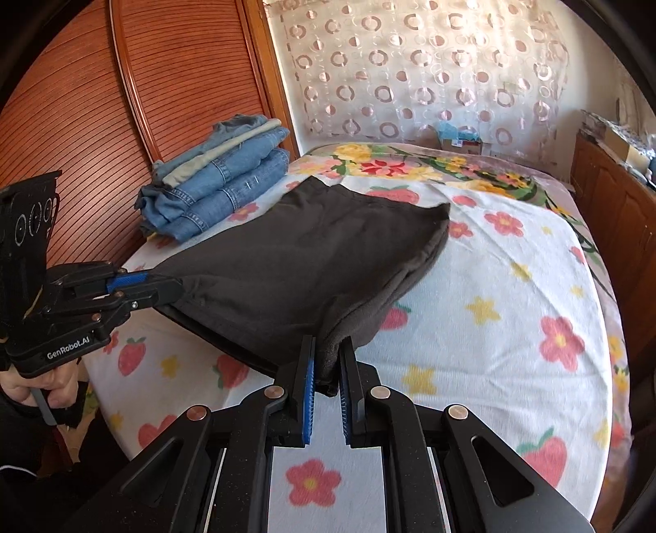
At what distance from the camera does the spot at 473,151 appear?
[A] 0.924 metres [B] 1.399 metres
[B] 1.399 metres
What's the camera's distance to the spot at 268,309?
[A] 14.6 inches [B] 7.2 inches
[B] 7.2 inches
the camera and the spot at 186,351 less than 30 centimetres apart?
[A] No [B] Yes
[B] Yes
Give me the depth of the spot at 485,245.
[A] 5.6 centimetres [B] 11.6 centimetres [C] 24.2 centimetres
[C] 24.2 centimetres
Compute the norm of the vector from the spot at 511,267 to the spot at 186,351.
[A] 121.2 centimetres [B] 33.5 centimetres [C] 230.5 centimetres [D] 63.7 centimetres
[B] 33.5 centimetres
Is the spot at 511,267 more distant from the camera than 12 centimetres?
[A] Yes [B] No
[A] Yes
